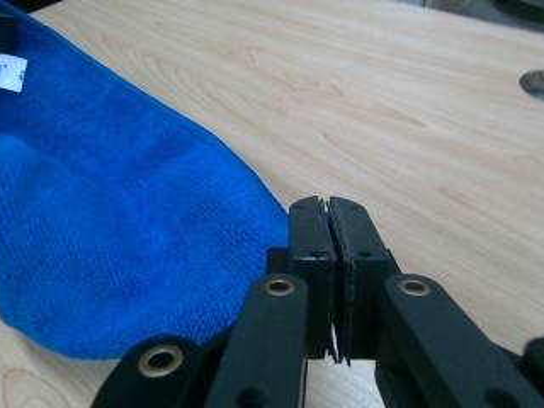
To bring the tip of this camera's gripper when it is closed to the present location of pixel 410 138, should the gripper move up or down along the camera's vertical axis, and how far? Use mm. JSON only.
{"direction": "up", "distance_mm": 56}

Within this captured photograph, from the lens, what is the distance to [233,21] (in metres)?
0.413

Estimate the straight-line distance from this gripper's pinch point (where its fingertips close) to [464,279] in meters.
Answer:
0.120

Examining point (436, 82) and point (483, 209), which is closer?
point (483, 209)

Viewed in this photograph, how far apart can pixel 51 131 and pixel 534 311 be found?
301 millimetres

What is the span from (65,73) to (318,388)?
237 mm

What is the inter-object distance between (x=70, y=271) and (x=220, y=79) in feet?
0.705

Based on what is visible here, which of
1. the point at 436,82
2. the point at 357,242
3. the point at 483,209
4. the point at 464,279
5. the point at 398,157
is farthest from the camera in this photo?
the point at 436,82

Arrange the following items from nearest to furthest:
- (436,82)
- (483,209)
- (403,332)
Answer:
(403,332)
(483,209)
(436,82)

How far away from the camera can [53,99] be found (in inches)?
9.61

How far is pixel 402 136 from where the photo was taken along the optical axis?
0.264 metres

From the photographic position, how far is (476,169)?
0.778ft

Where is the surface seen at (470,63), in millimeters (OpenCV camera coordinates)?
(176, -125, 317)

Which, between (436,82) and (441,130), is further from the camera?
(436,82)

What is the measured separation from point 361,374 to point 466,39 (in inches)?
13.04

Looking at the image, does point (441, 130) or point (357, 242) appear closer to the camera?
point (357, 242)

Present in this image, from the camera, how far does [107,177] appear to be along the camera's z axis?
245 millimetres

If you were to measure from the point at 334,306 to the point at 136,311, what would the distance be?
139 millimetres

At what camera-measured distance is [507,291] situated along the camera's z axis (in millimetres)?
182

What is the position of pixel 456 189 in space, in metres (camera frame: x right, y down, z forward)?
(0.117, -0.009, 0.228)

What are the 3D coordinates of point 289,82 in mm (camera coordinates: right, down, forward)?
(16, -106, 323)

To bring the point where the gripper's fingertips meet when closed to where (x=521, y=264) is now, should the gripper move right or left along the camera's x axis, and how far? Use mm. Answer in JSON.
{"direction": "right", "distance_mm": 119}

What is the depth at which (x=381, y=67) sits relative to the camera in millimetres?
326

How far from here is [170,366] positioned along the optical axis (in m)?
0.055

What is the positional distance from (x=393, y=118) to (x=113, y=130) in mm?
201

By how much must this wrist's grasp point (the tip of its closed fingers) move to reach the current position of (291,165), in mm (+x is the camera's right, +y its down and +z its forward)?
(-1, -35, 144)

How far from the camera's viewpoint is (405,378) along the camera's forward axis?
0.063 m
